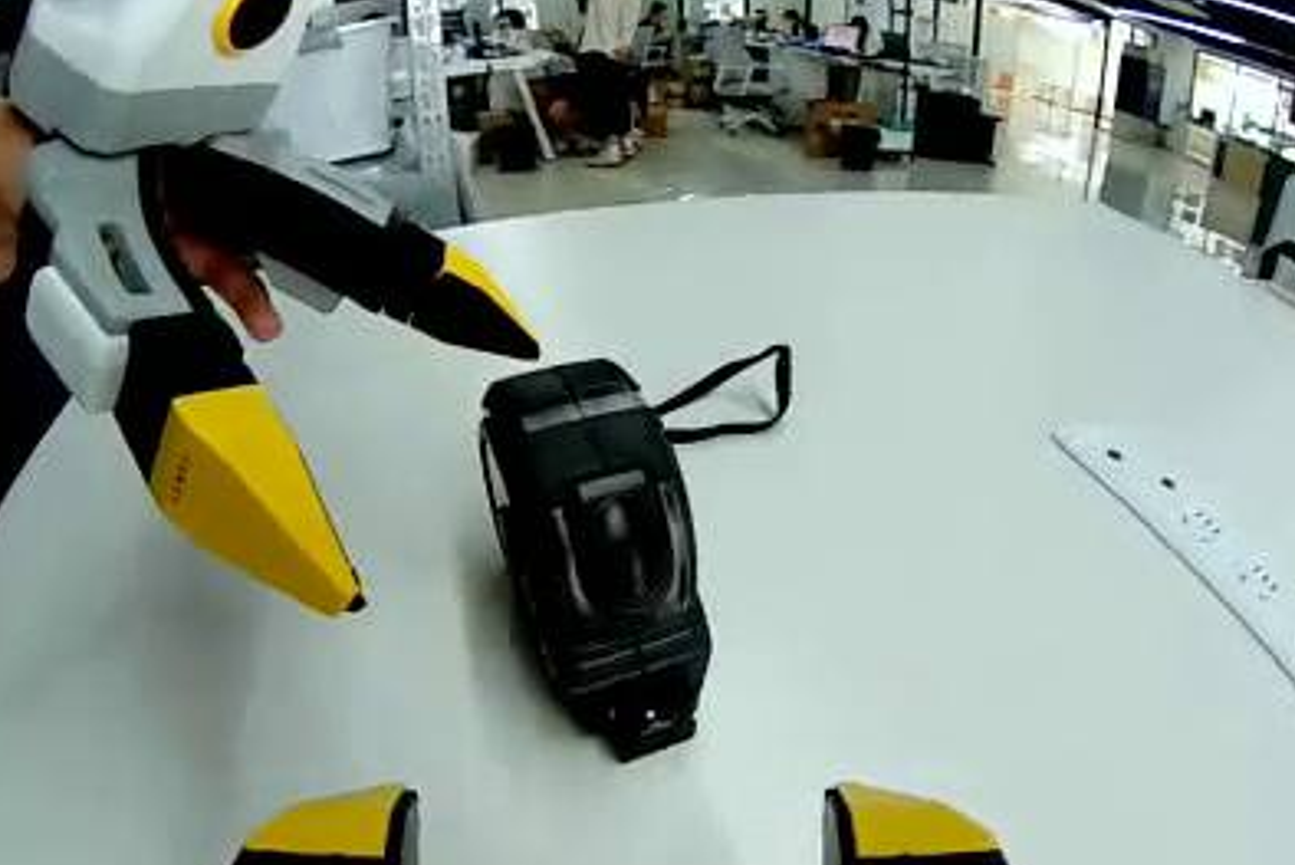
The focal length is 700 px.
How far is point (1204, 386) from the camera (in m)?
0.35
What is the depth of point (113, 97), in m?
0.11
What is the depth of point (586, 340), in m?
0.39
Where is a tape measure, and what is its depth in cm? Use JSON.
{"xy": [599, 547], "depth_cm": 16.2}
